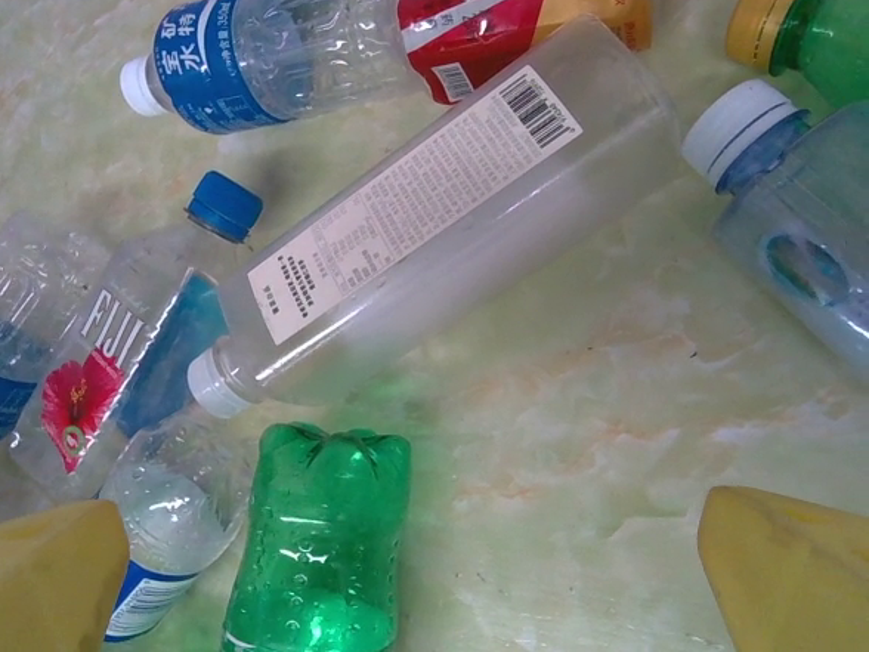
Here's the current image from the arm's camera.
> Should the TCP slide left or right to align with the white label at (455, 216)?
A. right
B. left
A
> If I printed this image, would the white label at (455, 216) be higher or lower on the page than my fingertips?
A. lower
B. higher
B
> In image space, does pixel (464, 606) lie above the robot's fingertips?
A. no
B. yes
A
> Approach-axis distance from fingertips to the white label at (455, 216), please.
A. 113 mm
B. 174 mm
A
